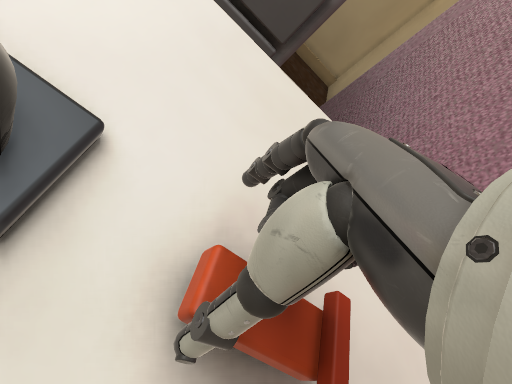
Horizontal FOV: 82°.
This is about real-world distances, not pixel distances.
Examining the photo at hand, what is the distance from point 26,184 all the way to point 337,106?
1438mm

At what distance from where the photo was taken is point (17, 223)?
13.2cm

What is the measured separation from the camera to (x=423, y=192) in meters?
0.06

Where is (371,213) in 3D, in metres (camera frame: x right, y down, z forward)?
(0.026, 0.005, 0.066)

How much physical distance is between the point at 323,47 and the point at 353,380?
2555 millimetres

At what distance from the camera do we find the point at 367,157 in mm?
78

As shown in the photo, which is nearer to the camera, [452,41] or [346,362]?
[346,362]

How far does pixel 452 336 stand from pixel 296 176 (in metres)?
0.11

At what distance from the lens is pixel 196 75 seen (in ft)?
0.84

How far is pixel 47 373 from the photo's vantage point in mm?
119

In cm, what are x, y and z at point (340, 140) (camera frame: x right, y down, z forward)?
(2.6, -1.6, 9.1)

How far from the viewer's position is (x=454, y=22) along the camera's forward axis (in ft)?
3.49

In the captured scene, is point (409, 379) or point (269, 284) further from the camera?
point (409, 379)

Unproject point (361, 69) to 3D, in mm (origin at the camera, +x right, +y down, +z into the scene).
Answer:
(807, -937, 2239)

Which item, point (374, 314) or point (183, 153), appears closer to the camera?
point (183, 153)

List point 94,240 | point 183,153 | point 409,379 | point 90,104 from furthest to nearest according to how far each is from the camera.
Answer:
point 409,379 → point 183,153 → point 90,104 → point 94,240

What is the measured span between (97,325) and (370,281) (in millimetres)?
129

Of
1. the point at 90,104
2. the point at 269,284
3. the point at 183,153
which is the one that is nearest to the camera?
the point at 269,284

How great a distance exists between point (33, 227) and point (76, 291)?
3.6 centimetres

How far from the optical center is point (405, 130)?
0.91 metres

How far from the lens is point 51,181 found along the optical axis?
5.47 inches

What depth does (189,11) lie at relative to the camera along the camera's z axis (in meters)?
0.29

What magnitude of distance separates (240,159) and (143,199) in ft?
0.31
